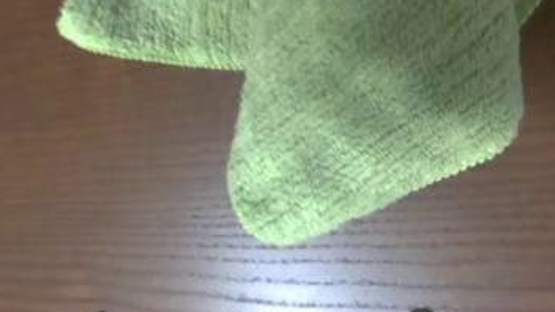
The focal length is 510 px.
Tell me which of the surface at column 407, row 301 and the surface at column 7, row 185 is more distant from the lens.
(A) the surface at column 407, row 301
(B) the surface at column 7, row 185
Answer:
B
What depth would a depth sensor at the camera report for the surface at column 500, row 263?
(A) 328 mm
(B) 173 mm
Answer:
B
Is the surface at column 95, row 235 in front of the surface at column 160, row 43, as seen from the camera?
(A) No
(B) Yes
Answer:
A
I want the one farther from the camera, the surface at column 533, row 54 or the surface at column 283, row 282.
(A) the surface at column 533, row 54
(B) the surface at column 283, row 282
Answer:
B
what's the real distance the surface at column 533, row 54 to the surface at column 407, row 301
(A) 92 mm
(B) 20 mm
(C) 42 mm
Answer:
A
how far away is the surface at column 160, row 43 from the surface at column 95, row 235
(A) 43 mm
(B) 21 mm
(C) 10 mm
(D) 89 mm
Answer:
D
